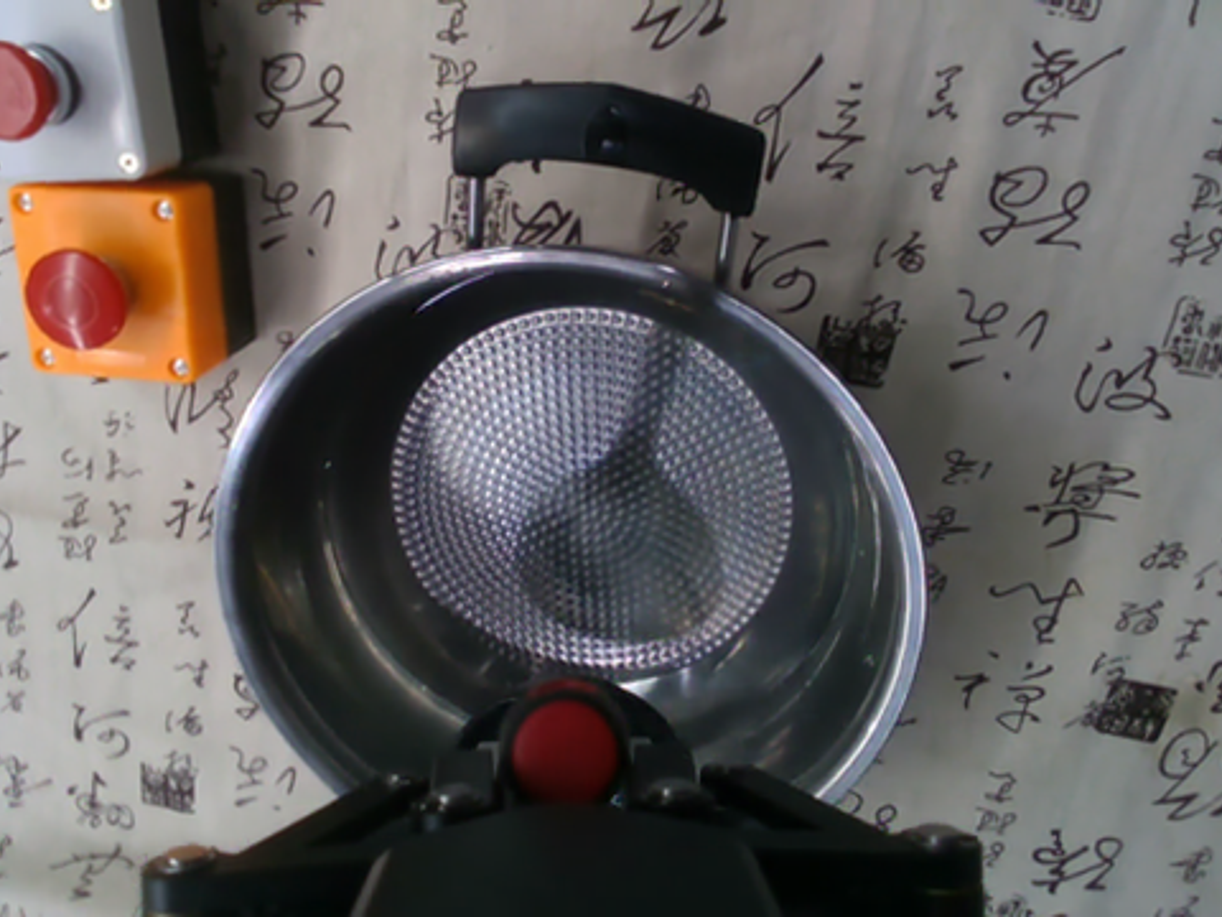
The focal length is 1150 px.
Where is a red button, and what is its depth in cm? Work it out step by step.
Location: (75, 284)
Edge pixels: (38, 261), (114, 337)
Apparent size = √((114 - 38)² + (337 - 261)²) = 107 px
True size ≈ 4.0 cm
Depth = focal length · true size / apparent size = 1150 · 4.0 / 107 = 43.0 cm
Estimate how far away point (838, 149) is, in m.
0.469
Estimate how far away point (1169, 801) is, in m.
0.555
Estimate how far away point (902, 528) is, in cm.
41.9
